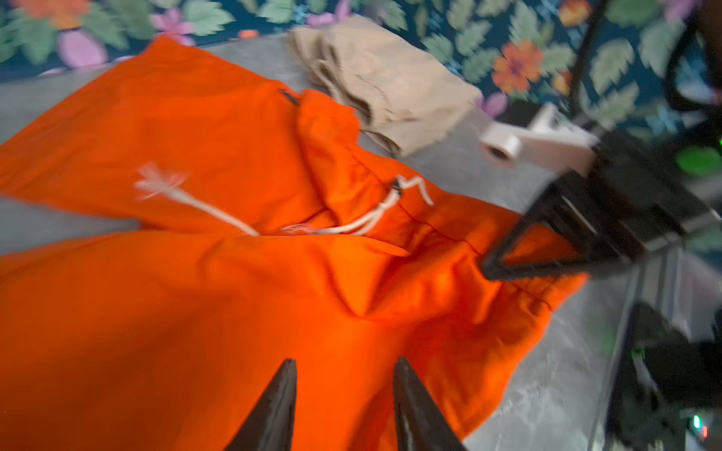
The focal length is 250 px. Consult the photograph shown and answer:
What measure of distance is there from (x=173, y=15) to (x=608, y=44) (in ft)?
2.345

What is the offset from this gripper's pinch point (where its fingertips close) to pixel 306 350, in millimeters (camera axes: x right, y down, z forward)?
(-36, 54, 138)

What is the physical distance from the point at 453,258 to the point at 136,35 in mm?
529

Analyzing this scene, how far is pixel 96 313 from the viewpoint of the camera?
0.206 m

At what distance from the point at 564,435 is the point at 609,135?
0.282 m

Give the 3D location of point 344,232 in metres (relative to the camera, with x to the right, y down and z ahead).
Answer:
(-0.003, 0.004, 0.267)

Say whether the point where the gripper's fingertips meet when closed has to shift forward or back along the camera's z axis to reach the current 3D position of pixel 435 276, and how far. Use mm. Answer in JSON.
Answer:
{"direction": "forward", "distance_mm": 120}

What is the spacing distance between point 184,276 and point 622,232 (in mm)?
329

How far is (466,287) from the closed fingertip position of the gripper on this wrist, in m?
0.148

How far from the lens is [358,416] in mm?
220

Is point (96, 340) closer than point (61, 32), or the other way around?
point (96, 340)

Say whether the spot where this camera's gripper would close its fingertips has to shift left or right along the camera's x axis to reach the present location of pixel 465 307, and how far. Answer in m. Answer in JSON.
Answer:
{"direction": "right", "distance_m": 0.097}

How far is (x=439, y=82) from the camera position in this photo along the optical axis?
44.4cm

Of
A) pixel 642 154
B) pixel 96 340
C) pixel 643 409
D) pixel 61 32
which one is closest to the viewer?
pixel 642 154

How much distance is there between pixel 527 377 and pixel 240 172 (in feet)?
1.306

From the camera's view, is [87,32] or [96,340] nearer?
[96,340]

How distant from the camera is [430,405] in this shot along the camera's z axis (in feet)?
0.223

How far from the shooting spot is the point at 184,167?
0.970 ft

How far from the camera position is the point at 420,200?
0.281m

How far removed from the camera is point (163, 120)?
0.313 m

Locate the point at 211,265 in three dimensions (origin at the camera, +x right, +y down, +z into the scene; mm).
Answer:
(-132, 34, 246)

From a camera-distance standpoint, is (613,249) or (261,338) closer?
(613,249)

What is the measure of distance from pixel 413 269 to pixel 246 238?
0.164m

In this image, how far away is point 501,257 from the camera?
0.621 feet

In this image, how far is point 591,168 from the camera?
16.2 cm

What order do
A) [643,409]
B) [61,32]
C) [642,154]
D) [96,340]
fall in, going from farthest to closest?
1. [61,32]
2. [643,409]
3. [96,340]
4. [642,154]

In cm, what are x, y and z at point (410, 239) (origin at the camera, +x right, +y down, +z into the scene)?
(6.8, 1.2, 26.8)
